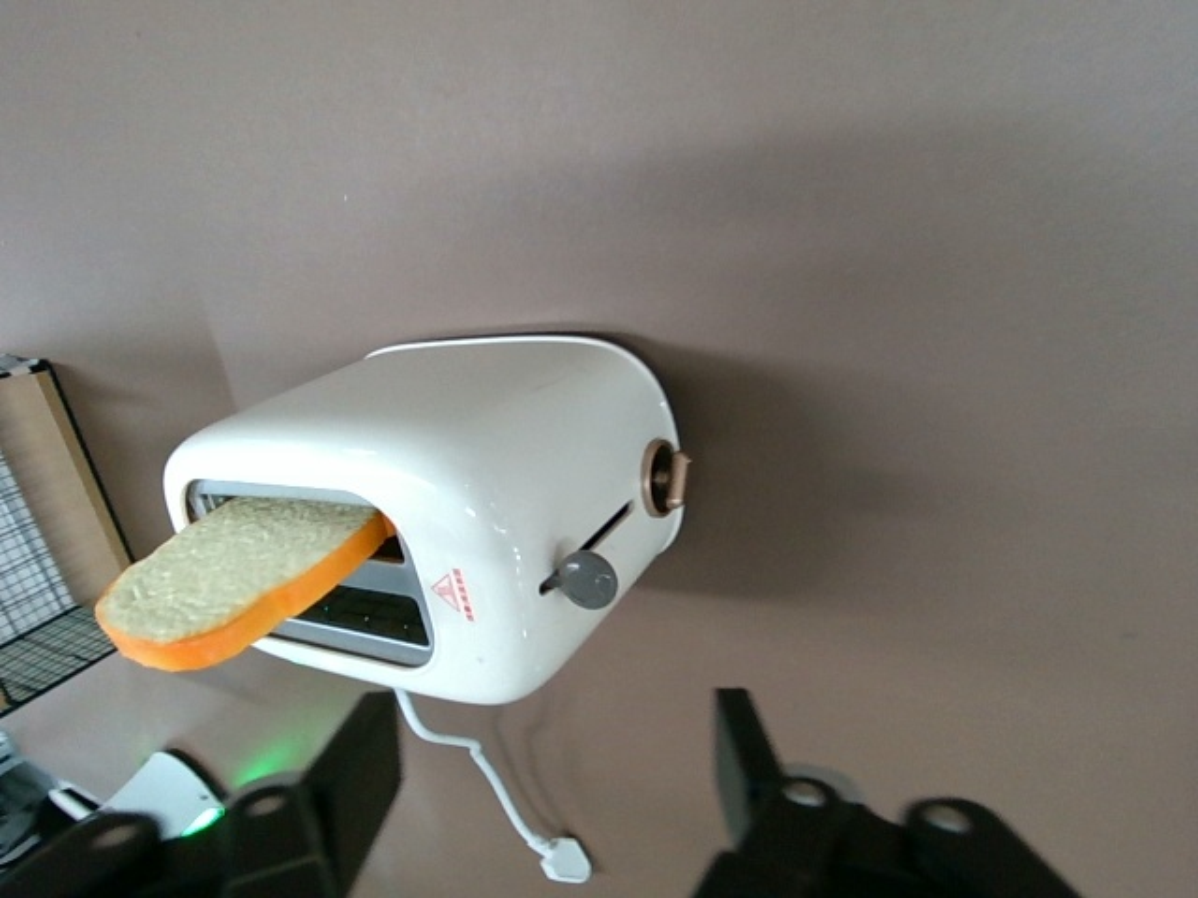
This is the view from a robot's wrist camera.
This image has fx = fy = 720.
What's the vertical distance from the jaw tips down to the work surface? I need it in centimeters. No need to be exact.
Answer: 24 cm.
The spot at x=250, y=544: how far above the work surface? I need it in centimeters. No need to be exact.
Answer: 18 cm.
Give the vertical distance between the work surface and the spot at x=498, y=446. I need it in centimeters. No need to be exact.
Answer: 13 cm.
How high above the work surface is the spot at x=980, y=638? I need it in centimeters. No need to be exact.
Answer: 0 cm.
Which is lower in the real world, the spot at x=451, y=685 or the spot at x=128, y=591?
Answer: The spot at x=451, y=685.
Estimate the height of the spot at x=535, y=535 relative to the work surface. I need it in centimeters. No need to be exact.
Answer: 14 cm.
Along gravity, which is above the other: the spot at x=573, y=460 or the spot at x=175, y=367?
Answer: The spot at x=573, y=460.
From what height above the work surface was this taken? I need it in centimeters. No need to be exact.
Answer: 34 cm.
